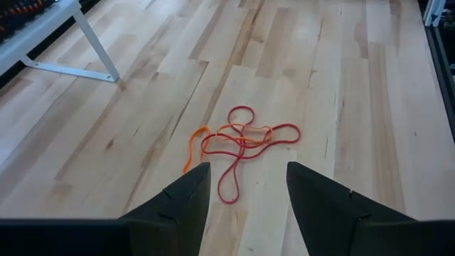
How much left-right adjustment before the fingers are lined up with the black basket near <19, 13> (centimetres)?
left by 25 centimetres
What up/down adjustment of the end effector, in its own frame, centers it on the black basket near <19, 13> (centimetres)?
up by 9 centimetres
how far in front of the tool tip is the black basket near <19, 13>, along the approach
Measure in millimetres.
190 millimetres
